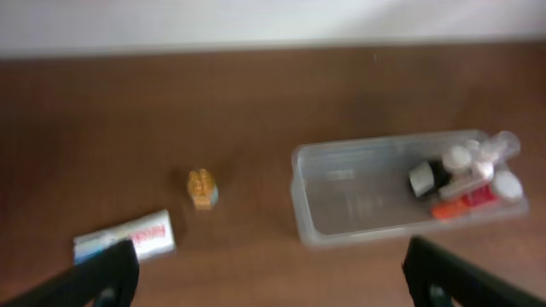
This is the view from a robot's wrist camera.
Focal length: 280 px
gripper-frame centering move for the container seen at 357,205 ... 0.137 m to the right, 0.205 m down
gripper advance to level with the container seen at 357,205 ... 0.301 m
